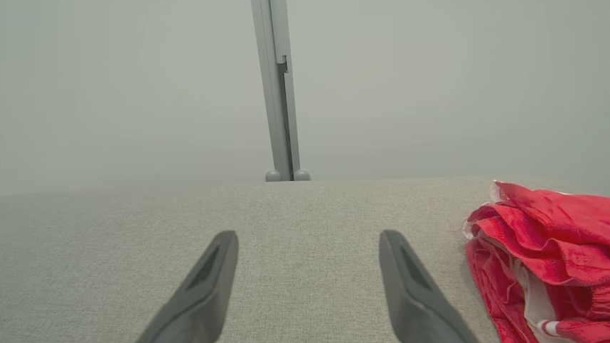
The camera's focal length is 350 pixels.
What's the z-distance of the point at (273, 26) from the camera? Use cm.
76.0 centimeters
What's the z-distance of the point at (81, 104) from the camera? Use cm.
86.0 centimeters
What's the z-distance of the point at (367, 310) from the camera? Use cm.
28.5 centimeters
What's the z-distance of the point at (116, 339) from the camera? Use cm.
27.5 centimeters
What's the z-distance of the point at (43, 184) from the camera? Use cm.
97.2 centimeters
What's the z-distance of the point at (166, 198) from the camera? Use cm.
50.8 centimeters
